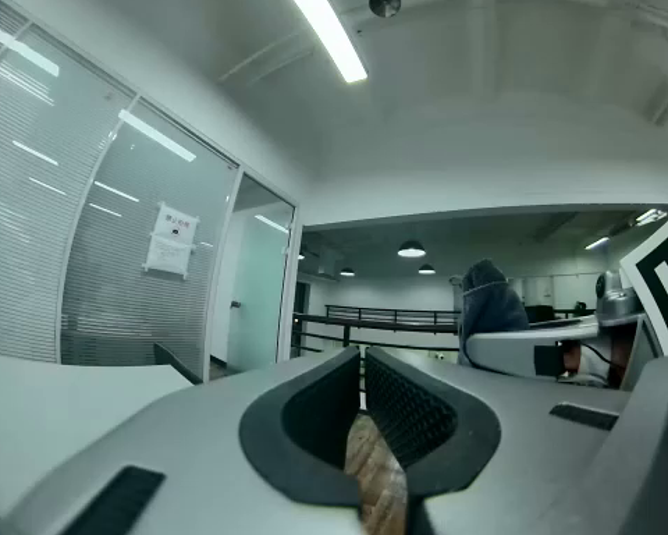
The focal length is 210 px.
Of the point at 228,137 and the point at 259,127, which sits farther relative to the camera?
the point at 259,127

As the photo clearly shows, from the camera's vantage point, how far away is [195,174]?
1.610 meters

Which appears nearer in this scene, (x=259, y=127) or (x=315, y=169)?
(x=259, y=127)

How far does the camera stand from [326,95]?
2.325 metres

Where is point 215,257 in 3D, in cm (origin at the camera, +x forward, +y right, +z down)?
(185.5, -110.5, -8.2)

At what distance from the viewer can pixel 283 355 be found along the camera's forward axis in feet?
8.903

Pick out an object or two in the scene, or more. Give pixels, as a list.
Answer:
- railing (376, 315)

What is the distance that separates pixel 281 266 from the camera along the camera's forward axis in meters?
2.803

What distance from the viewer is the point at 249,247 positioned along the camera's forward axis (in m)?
3.074

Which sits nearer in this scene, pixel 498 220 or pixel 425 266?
pixel 498 220

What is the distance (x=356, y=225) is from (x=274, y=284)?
4.471ft

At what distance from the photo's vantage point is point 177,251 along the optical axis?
152.8 centimetres

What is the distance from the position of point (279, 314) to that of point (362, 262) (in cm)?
310.3

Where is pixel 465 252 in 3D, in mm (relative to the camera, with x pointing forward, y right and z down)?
(4310, 3044, -302)

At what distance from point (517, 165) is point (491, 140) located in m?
0.465

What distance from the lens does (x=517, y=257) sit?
12.828ft

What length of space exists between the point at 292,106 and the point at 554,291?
6572 mm

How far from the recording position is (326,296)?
18.641ft
